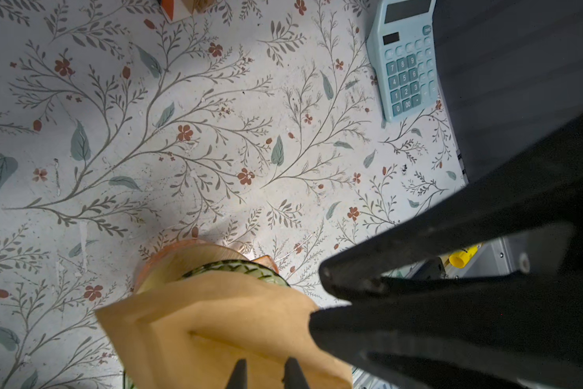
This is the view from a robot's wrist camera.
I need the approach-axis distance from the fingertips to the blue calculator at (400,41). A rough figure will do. Approx. 36 centimetres.
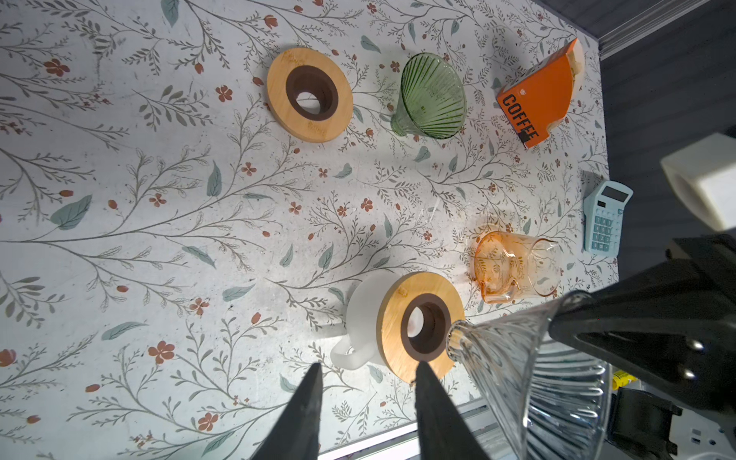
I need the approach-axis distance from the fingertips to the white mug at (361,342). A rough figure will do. Approx. 13 centimetres.
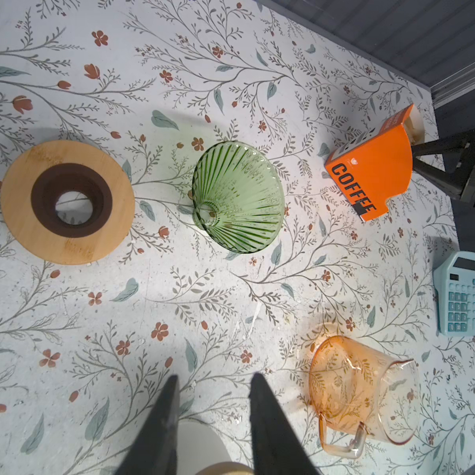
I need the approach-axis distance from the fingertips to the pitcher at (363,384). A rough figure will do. Approx. 14 centimetres.
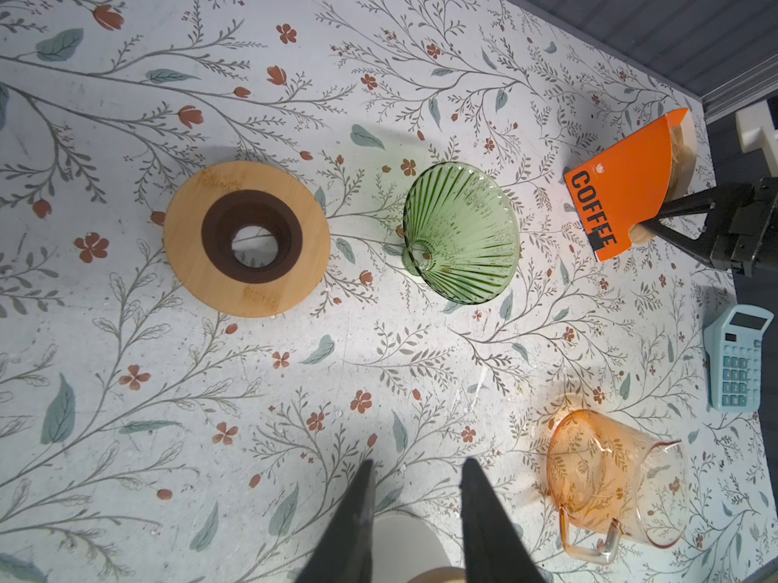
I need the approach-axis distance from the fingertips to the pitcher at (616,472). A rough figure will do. Approx. 13 centimetres.
